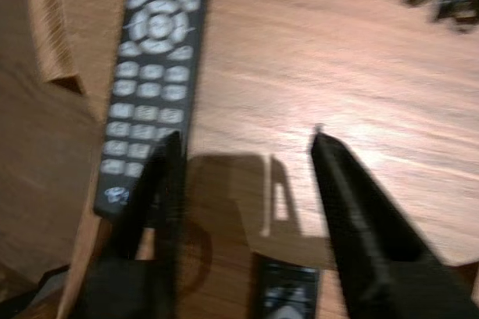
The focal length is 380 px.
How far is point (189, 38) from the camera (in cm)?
21.5
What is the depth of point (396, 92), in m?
0.211
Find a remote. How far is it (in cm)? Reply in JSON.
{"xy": [150, 110], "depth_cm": 21.3}
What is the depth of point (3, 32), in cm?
89.4
